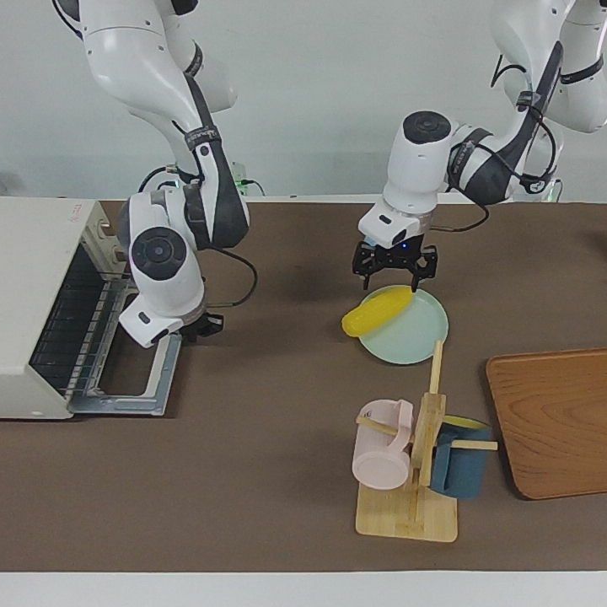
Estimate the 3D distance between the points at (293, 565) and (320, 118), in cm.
142.0
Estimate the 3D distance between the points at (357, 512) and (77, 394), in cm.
52.3
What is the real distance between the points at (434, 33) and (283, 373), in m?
1.150
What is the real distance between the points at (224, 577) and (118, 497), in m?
0.222
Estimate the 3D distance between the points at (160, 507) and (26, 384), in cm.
27.9
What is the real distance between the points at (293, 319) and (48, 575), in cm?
56.8
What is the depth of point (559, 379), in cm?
96.9
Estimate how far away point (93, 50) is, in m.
0.698
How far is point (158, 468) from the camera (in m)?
0.870
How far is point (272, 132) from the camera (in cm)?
180.9
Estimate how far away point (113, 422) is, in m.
0.915
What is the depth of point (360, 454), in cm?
68.7
